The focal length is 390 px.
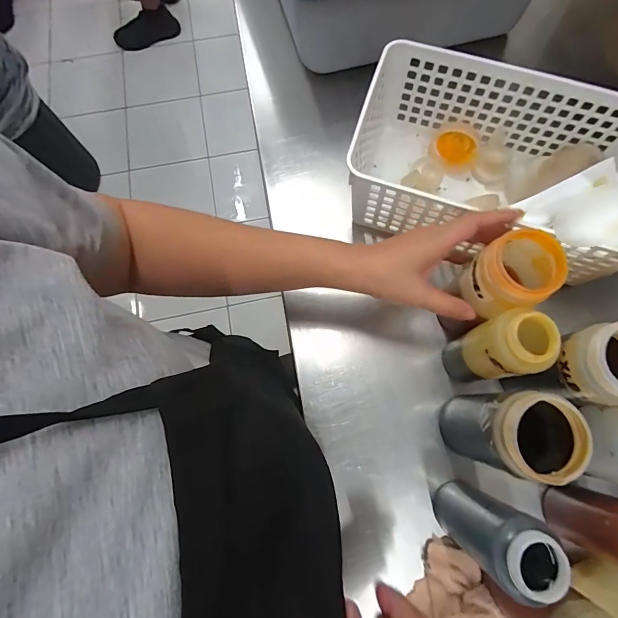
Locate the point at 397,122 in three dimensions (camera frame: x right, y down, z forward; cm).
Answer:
(11.2, -23.5, 45.8)

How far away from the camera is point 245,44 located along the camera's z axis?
91.5 centimetres

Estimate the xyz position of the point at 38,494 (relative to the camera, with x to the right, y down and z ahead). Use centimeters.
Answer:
(-8.9, 6.0, 13.9)

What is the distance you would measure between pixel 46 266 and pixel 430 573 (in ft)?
1.223

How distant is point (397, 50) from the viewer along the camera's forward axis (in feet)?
1.219

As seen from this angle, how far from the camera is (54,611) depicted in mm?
140

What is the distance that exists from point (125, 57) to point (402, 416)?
201.6cm

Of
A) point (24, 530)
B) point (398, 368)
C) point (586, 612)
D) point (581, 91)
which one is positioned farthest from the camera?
point (398, 368)

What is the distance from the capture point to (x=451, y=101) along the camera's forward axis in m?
0.407

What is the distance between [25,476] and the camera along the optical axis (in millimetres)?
140

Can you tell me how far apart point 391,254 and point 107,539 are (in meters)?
0.247

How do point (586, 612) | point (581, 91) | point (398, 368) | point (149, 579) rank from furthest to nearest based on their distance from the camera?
point (398, 368)
point (581, 91)
point (586, 612)
point (149, 579)

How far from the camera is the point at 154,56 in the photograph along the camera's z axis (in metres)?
1.721

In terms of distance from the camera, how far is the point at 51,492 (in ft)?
0.463

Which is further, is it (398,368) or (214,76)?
(214,76)

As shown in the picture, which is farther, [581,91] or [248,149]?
[248,149]

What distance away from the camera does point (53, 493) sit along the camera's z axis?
0.141 m

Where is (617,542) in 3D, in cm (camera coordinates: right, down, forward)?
(22.7, 16.9, 28.0)

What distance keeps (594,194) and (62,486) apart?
0.457 m

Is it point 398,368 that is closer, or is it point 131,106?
point 398,368

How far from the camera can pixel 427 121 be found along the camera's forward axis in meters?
0.445

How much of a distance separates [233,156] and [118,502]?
5.167 feet

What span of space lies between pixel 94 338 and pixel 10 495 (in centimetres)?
5.6
